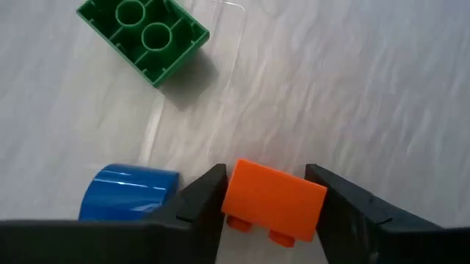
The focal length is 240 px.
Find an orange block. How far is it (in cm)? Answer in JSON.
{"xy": [273, 200], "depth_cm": 7.7}
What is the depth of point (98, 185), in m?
0.091
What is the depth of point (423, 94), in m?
0.119
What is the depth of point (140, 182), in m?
0.096
